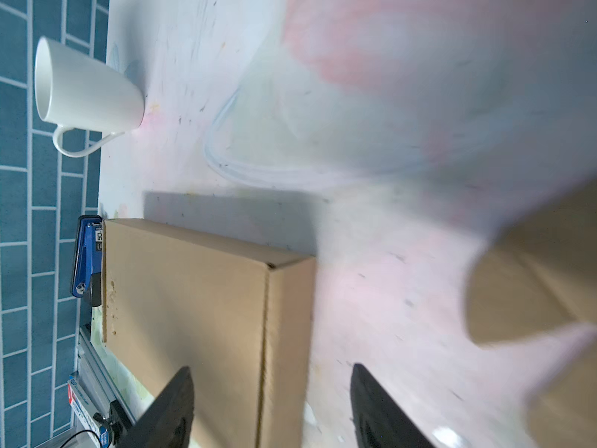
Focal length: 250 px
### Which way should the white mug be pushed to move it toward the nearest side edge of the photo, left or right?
Left.

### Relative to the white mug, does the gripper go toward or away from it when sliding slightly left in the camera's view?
Toward.

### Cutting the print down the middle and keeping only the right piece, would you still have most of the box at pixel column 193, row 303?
No.

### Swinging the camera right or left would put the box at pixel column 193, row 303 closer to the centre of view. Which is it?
Left.

